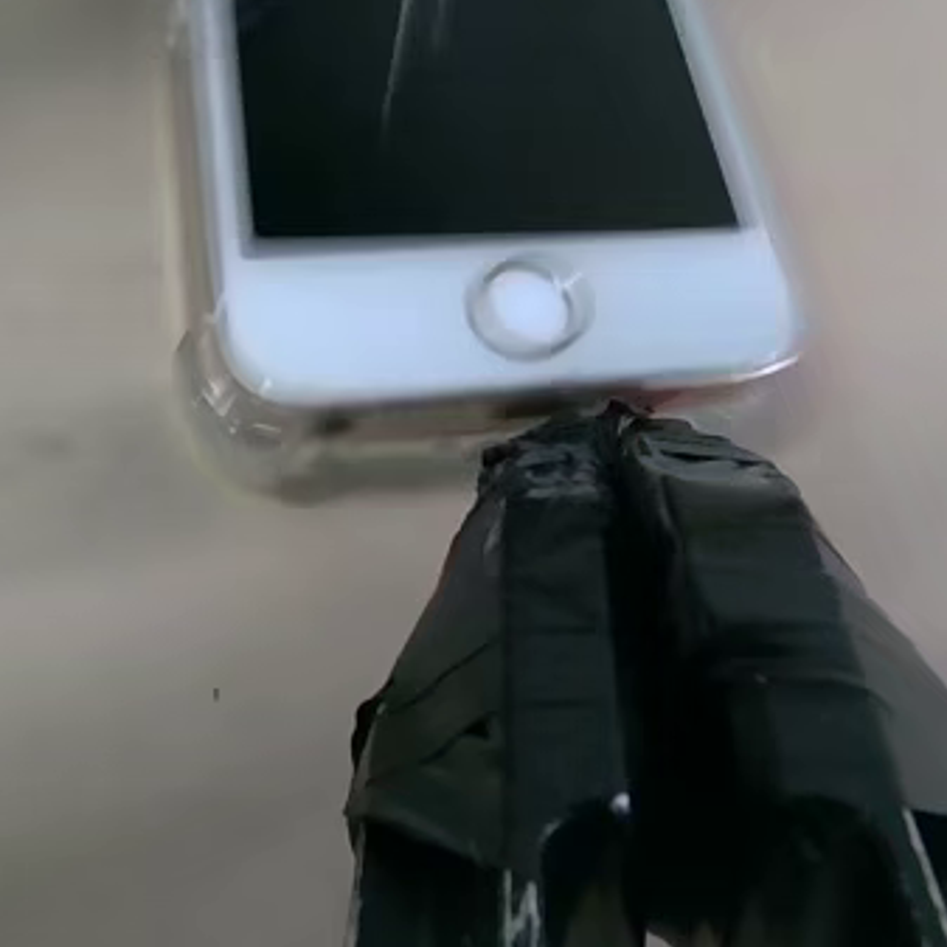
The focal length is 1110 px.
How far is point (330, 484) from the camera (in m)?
0.108
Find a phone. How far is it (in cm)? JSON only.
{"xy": [479, 203], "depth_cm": 11.4}
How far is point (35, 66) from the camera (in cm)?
11.7
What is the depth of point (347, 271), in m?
0.107
